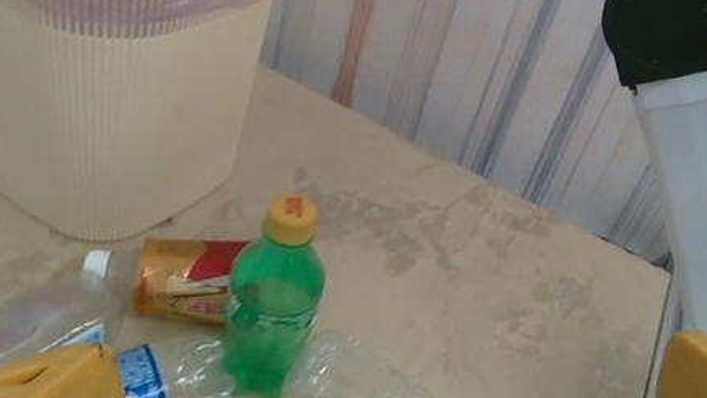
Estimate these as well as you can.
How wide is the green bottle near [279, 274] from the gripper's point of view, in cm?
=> 5.7cm
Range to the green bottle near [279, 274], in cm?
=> 39.2cm
